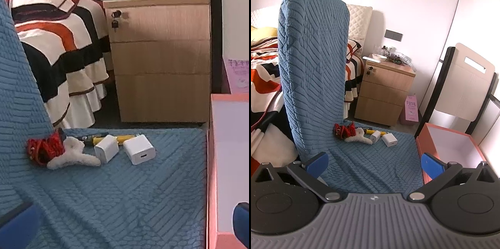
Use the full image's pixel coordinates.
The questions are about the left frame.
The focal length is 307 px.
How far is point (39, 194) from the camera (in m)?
0.576
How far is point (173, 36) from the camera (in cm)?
112.4
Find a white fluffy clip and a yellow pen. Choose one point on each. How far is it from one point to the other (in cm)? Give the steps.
White fluffy clip: at (71, 156), depth ≈ 62.3 cm
Yellow pen: at (121, 138), depth ≈ 67.4 cm
Offset in the image plane ≈ 10.7 cm
Depth offset = 67.4 - 62.3 = 5.1 cm
Straight-line distance = sqrt(offset in the image plane^2 + depth offset^2) = sqrt(10.7^2 + 5.1^2) = 11.9 cm
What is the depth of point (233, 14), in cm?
52.8
